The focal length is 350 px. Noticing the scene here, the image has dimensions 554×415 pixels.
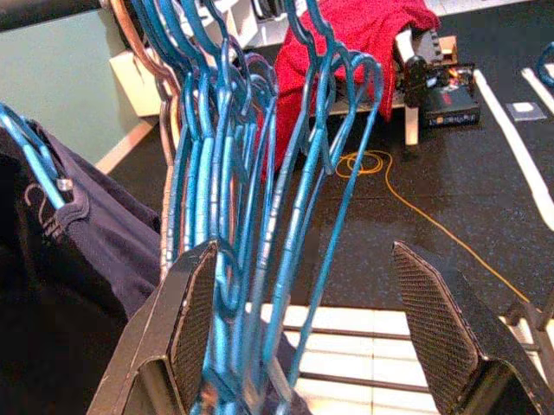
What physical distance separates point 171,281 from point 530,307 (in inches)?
38.28

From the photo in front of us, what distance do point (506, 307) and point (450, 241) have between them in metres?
0.246

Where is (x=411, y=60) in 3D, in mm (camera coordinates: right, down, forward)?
(403, -425, 1033)

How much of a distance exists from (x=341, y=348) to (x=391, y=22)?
97.7cm

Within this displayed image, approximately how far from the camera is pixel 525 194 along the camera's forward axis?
117.3 cm

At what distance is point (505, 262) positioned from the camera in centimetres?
99.8

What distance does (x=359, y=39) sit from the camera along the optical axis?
1135 mm

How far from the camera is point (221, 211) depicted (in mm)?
163

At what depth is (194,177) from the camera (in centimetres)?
17.9

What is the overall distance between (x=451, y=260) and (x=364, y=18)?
82.9 centimetres

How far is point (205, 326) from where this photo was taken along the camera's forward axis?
0.092 meters

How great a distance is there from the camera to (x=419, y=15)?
1.134 metres

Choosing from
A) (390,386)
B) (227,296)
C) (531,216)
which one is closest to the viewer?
(227,296)

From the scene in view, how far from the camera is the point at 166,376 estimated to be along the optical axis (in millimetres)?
69

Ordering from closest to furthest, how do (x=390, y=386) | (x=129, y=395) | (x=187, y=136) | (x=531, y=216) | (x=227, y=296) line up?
(x=129, y=395), (x=227, y=296), (x=187, y=136), (x=390, y=386), (x=531, y=216)

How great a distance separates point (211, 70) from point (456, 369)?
7.40 inches

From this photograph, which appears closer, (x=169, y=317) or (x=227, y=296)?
(x=169, y=317)

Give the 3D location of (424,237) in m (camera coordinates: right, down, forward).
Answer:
(0.479, 0.106, 1.122)

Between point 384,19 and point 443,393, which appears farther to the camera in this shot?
point 384,19

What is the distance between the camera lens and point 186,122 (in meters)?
0.198

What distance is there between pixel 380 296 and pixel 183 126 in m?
0.924

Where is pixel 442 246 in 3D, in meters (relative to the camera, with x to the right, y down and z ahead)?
(0.518, 0.132, 1.080)

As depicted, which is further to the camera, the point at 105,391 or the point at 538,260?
the point at 538,260
